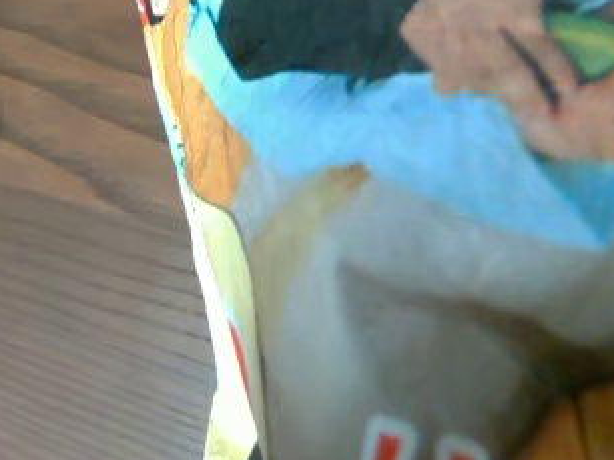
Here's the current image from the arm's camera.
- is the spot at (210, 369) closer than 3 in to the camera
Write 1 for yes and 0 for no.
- 0
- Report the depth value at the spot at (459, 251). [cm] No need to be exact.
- 6 cm
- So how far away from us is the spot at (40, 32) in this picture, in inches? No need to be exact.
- 6 in
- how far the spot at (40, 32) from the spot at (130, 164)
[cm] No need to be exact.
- 4 cm
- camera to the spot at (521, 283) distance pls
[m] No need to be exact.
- 0.06 m
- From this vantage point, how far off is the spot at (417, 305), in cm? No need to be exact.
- 6 cm
